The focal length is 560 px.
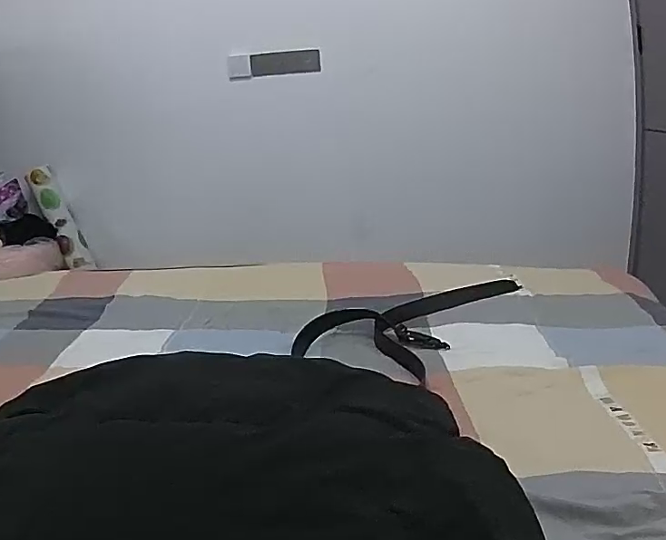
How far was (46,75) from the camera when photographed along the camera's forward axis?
2022mm

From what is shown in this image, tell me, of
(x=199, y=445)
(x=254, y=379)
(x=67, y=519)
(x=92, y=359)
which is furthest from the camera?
(x=92, y=359)

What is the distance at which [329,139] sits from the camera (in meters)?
2.049

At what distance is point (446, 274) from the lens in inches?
45.50

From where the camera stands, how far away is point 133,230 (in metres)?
2.203

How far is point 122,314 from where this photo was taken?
1.014m

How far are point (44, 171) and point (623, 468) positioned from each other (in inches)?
89.32

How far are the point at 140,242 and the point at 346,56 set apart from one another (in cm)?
111.1

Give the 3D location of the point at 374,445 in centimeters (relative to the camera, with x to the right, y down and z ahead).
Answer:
(3.1, 12.1, 37.7)

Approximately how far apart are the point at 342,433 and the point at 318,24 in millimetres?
1850

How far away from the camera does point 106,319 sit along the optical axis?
1004 mm

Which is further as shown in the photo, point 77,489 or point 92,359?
point 92,359

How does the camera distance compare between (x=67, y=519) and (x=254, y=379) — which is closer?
(x=67, y=519)

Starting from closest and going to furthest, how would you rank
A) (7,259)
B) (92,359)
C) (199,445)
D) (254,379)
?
(199,445), (254,379), (92,359), (7,259)

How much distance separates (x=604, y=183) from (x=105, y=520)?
211.3cm

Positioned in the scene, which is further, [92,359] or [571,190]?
[571,190]

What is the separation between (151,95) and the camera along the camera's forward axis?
2.039 metres

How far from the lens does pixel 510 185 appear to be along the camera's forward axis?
2.023 meters

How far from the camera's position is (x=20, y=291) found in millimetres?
1218

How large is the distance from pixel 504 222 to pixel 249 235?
986 millimetres

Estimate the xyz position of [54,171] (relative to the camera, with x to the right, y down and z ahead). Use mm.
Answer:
(-1140, -463, 2136)

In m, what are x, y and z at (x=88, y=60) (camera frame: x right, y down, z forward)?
(-0.932, -0.898, 2.006)

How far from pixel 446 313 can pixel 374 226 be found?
3.940 ft
